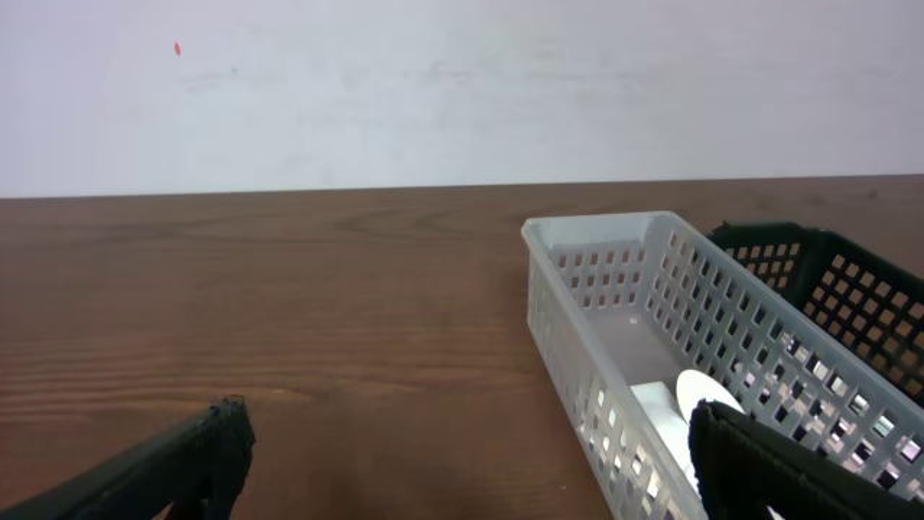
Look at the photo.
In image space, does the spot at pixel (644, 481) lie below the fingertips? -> yes
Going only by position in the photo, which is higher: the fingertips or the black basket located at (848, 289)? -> the black basket located at (848, 289)
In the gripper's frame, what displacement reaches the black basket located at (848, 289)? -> right 279 mm, down 96 mm and forward 224 mm
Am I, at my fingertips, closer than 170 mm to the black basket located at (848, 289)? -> no
